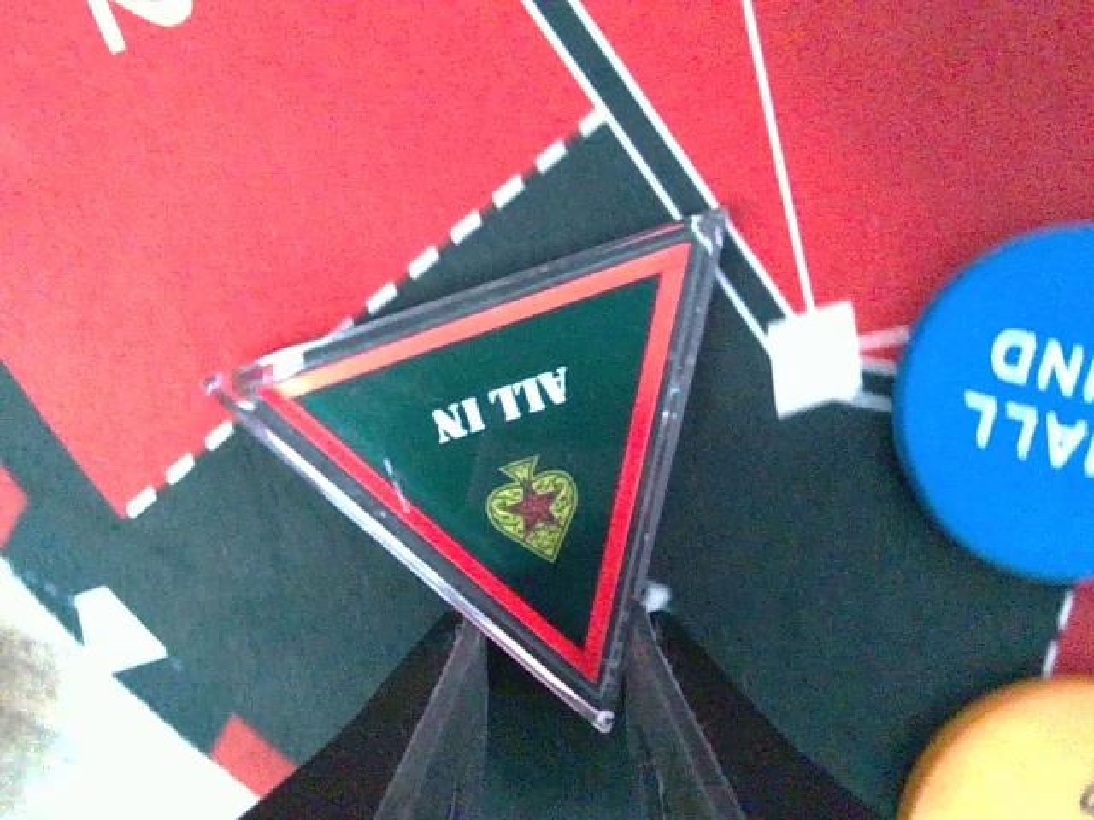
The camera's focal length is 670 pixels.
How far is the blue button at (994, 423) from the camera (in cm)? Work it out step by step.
Actual size ≈ 4.3 cm
Edges: (994, 251), (994, 562)
Size in the image = 562 − 251 = 311 px
Distance from the camera = focal length × actual size ÷ size in the image = 670 × 4.3 ÷ 311 = 9.3 cm
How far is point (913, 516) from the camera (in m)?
0.10
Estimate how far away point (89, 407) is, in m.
0.09
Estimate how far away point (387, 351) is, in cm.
9.0
